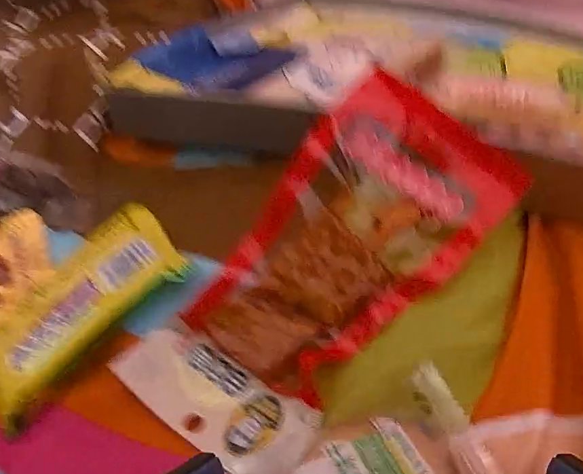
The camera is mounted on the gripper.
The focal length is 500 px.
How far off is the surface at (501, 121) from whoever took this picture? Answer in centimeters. around 22.0 centimeters
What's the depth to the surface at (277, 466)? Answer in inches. around 6.2 inches
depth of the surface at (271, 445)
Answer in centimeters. around 16.5 centimeters
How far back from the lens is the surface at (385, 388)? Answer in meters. around 0.168 meters
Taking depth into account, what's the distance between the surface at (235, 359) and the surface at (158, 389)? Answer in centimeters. around 3.3 centimeters
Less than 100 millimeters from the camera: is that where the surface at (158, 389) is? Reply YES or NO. NO
